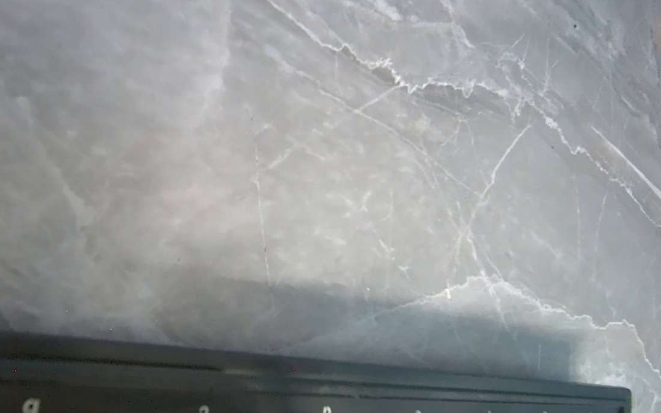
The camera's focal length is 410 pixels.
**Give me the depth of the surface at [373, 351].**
Approximately 0.148 meters.

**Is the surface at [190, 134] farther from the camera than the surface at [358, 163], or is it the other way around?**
The surface at [358, 163].

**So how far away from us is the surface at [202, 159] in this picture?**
Approximately 0.115 meters.

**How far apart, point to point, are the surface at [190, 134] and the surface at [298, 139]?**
Approximately 0.037 meters.

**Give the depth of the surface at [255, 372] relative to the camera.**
Approximately 0.096 meters.

